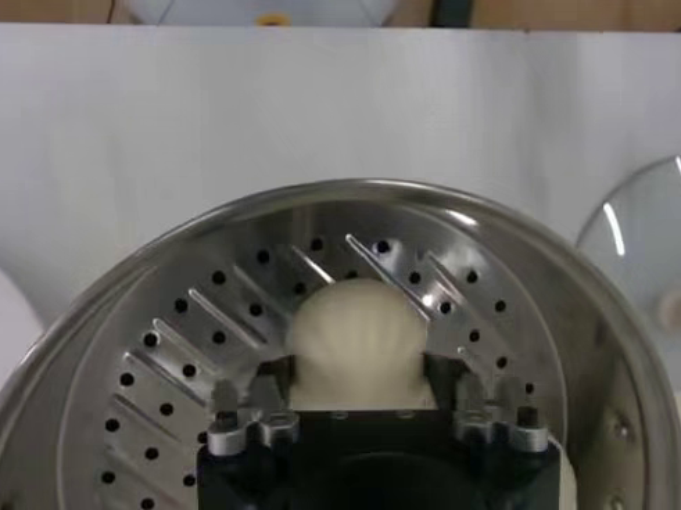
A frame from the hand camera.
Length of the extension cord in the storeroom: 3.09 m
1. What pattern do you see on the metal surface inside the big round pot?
It has small round holes arranged between raised diagonal ridges.
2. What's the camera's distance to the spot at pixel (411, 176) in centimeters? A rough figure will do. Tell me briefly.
Somewhere near 40 cm.
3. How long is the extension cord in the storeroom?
The extension cord in the storeroom is 3.09 m long.
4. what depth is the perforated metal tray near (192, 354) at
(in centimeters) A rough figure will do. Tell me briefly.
Depth: 23 cm.
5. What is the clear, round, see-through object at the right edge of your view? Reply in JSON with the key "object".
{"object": "glass lid"}
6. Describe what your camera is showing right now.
My dark gripper is over a pleated white bun in a stainless steel steamer on a pale grey surface, with part of a clear glass lid at the right.
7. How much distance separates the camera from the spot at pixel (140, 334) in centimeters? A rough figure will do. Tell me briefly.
The camera is 22 cm from the spot at pixel (140, 334).
